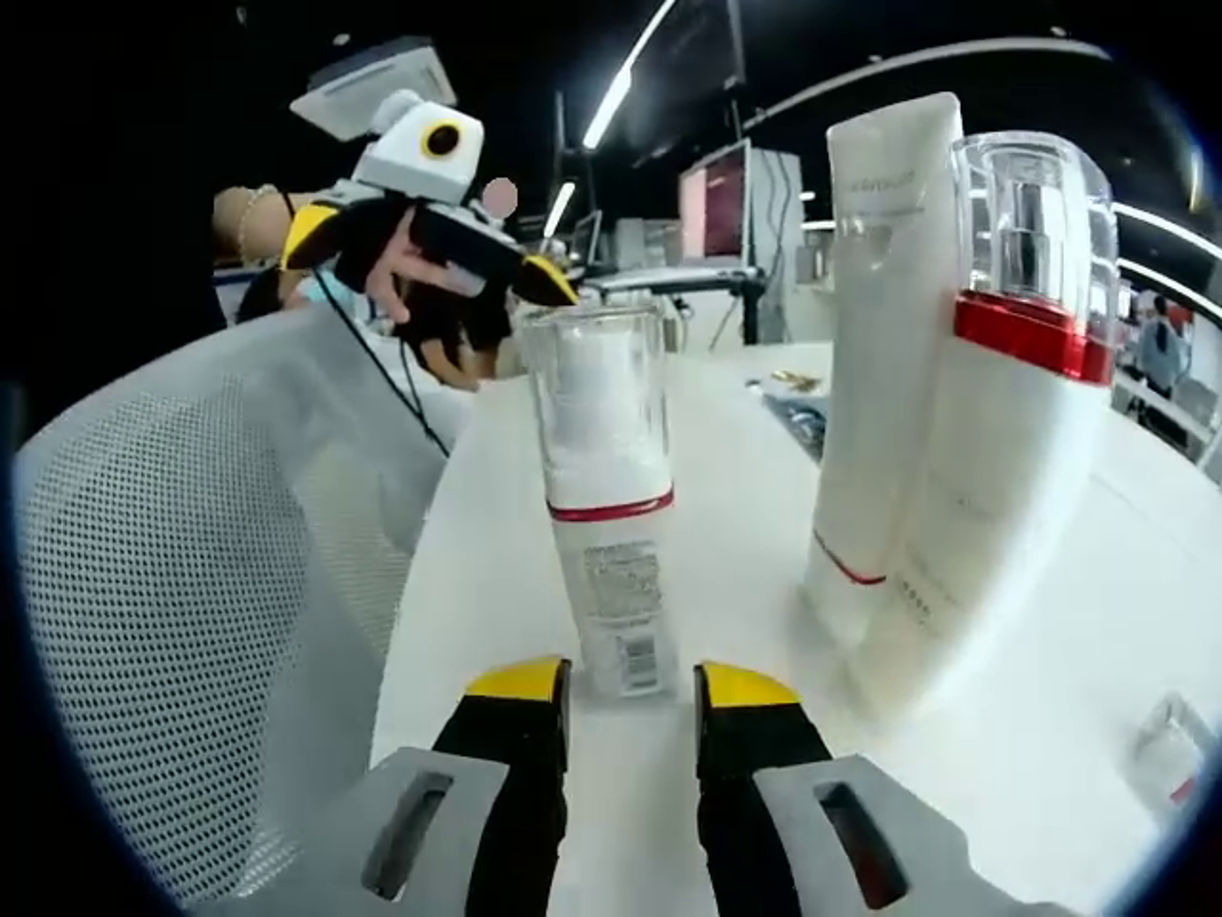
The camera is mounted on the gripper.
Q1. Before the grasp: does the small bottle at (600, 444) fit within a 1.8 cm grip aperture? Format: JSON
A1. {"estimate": false}

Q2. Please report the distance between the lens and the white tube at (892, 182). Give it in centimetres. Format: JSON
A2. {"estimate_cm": 7.2}

